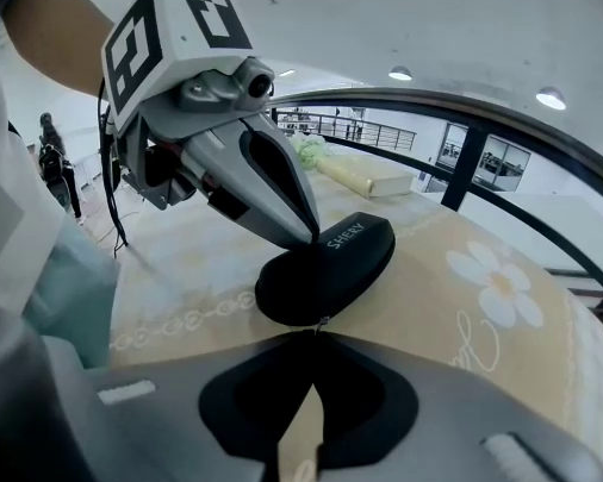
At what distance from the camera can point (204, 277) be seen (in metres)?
0.173

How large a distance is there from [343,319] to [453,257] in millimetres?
193

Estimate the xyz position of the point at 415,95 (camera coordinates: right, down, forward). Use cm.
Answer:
(33.4, -45.0, 39.7)

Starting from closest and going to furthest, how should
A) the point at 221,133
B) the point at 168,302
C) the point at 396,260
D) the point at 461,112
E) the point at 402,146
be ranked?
the point at 221,133 → the point at 168,302 → the point at 396,260 → the point at 461,112 → the point at 402,146

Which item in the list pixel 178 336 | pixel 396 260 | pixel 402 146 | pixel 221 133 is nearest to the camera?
pixel 221 133

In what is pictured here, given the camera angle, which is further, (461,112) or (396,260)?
(461,112)

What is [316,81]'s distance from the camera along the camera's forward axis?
4395mm

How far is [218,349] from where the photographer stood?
0.118 metres

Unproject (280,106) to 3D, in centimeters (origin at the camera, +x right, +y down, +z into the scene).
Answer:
(-16.1, -92.9, 108.4)

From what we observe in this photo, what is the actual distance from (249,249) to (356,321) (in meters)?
0.142

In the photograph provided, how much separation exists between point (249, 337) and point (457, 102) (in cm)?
65.9

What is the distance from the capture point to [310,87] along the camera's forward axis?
4.490 m

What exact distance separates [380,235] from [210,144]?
0.153 meters

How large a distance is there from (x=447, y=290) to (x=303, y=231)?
17.5 cm

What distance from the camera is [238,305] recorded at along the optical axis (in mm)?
150

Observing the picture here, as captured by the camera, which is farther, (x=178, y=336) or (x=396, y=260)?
(x=396, y=260)

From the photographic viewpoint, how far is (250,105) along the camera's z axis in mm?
108

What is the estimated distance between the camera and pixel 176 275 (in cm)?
17.4

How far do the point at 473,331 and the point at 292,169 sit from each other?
0.728 feet

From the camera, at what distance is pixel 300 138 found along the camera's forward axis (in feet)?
1.619

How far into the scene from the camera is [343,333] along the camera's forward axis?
0.424 feet

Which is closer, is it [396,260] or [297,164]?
[297,164]

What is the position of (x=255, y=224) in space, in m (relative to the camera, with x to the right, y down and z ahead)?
(-0.029, -0.011, 0.113)
